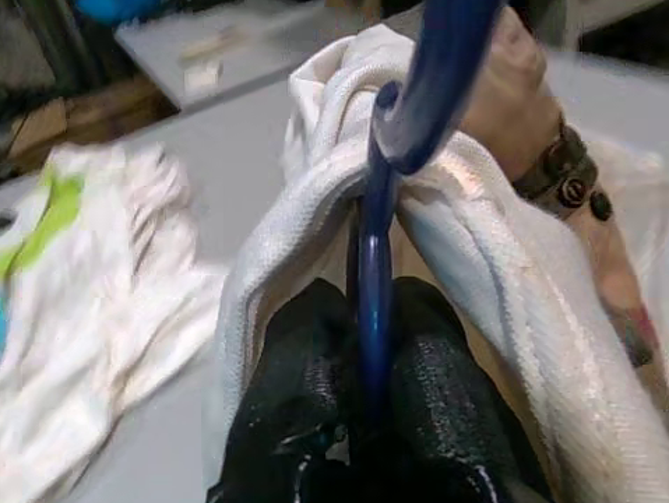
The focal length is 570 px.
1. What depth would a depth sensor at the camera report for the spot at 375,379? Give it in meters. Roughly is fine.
Approx. 0.07 meters.
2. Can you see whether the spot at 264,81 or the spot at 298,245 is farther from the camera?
The spot at 264,81.
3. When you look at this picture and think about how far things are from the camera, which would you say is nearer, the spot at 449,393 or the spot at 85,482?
The spot at 449,393.
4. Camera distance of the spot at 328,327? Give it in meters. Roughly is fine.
Approx. 0.07 meters.
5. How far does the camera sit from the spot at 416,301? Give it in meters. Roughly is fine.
Approx. 0.08 meters.
